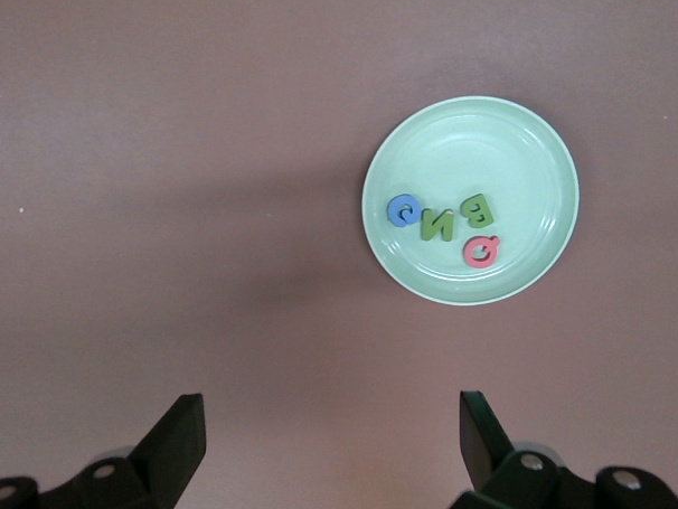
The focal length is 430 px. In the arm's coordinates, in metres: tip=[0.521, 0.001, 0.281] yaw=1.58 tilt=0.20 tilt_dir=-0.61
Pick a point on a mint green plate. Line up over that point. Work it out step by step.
Mint green plate: pixel (463, 148)
Where the gripper would land: (379, 227)
Offset right in the picture ≈ 0.079 m
Offset up in the picture ≈ 0.074 m
Picture right, in the arm's axes = (cos(yaw), sin(yaw)) = (cos(1.58), sin(1.58)) = (-0.009, 1.000)
Picture up, in the arm's axes = (-sin(yaw), cos(yaw)) = (-1.000, -0.009)
Move = offset right · picture right + offset up · picture up = 0.079 · (-0.009, 1.000) + 0.074 · (-1.000, -0.009) = (-0.075, 0.078) m
New position = tip + move = (0.521, 0.001) + (-0.075, 0.078) = (0.446, 0.079) m
Distance to move = √((-0.075)² + 0.078²) = 0.108 m
Lined up to begin with (within 0.02 m)? 0.108 ≥ 0.02, so no
